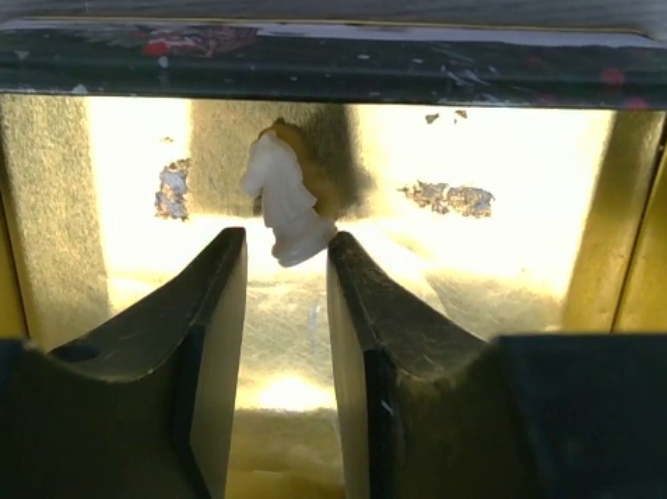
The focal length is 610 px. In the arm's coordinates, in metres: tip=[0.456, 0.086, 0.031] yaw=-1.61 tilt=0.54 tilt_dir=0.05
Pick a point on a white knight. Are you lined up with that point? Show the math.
White knight: at (284, 194)
Where the gripper would land: (282, 244)
Gap right in the picture ~ 0.001 m
Gap up in the picture ~ 0.014 m
Picture right, in the arm's axes = (cos(yaw), sin(yaw)) = (cos(-1.61), sin(-1.61)) = (-0.039, -0.999)
Picture up, in the arm's axes = (-sin(yaw), cos(yaw)) = (0.999, -0.039)
Move = gap right * picture right + gap up * picture up = 0.001 * (-0.039, -0.999) + 0.014 * (0.999, -0.039) = (0.014, -0.002) m
Target = tip + move = (0.456, 0.086) + (0.014, -0.002) = (0.470, 0.084) m
Length of the move = sqrt(0.014**2 + (-0.002)**2) = 0.014 m
Lined up (within 0.02 m)? 0.014 < 0.02, so yes
